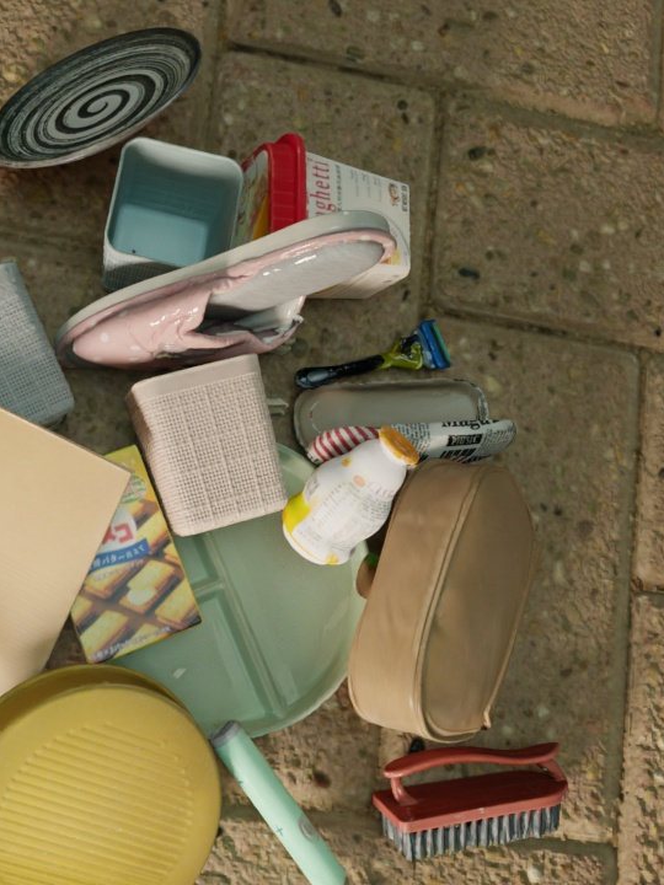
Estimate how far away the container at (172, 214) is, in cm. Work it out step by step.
Edge pixels: (137, 137), (137, 282)
Real span: about 10.9 cm
Span in pixels = 282 - 137 = 145 px
Focal length: about 1130 px
Depth = focal length * real span / span in pixels = 1130 * 10.9 / 145 = 84.9 cm
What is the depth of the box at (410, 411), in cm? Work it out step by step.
Edge pixels: (293, 428), (514, 423)
Real span: about 17.0 cm
Span in pixels = sqrt((514 - 293)^2 + (428 - 423)^2) = 221 px
Depth = focal length * real span / span in pixels = 1130 * 17.0 / 221 = 86.9 cm
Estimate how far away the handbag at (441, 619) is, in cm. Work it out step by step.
Edge pixels: (490, 462), (413, 736)
Real span: about 21.1 cm
Span in pixels = sqrt((490 - 413)^2 + (736 - 462)^2) = 285 px
Depth = focal length * real span / span in pixels = 1130 * 21.1 / 285 = 83.7 cm
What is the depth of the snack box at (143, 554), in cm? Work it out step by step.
Edge pixels: (107, 454), (174, 634)
Real span: about 13.9 cm
Span in pixels = sqrt((174 - 107)^2 + (634 - 454)^2) = 192 px
Depth = focal length * real span / span in pixels = 1130 * 13.9 / 192 = 81.8 cm
